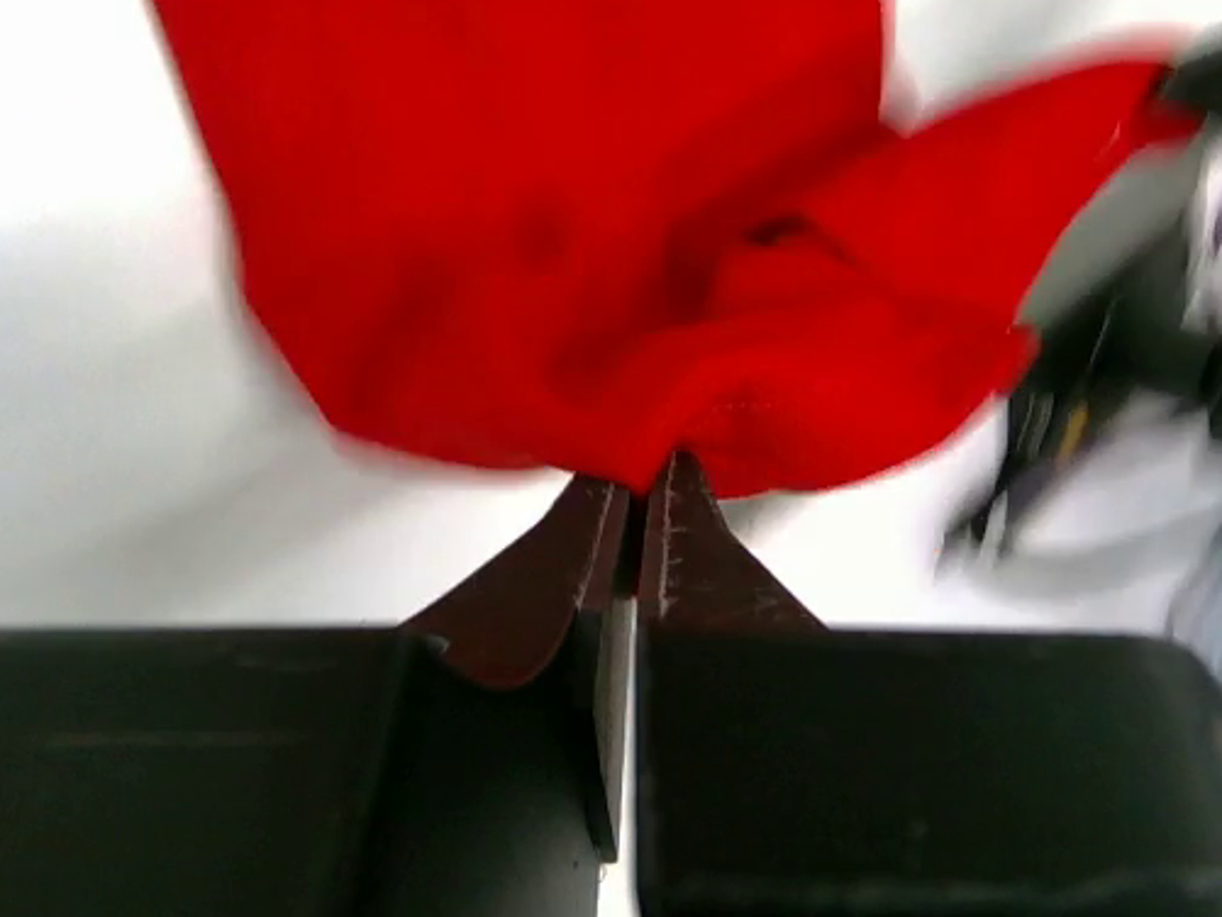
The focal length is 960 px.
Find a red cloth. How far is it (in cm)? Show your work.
Position in the image: (530, 37)
Opposite edges: (201, 131), (1186, 131)
Span in the image = 1186 - 201 = 985 px
True span ~ 23.6 cm
Distance = focal length * true span / span in the image = 960 * 23.6 / 985 = 23.0 cm
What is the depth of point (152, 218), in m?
0.185
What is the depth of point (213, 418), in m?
0.206
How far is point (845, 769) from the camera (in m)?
0.031
